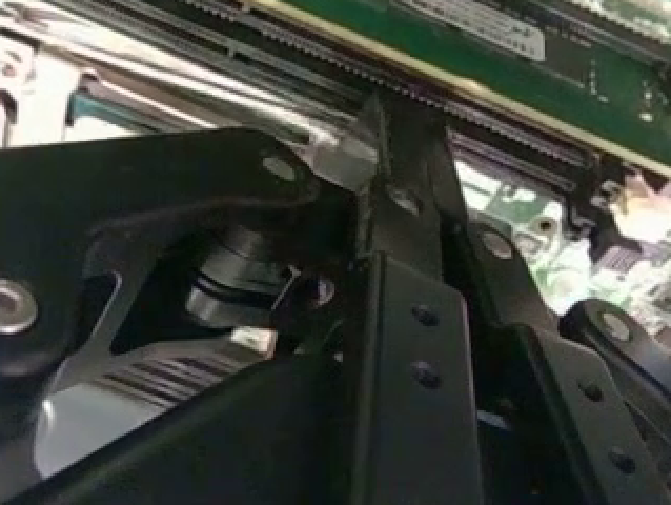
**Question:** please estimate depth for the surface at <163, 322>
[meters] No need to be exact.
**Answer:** 0.11 m

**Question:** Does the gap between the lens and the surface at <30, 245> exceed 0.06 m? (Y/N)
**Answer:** Y

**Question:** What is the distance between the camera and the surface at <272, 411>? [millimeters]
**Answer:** 80 mm

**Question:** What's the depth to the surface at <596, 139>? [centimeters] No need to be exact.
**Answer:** 12 cm

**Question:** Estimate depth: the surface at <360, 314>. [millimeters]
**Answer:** 90 mm

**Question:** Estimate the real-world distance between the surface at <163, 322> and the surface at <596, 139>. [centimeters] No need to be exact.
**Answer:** 7 cm

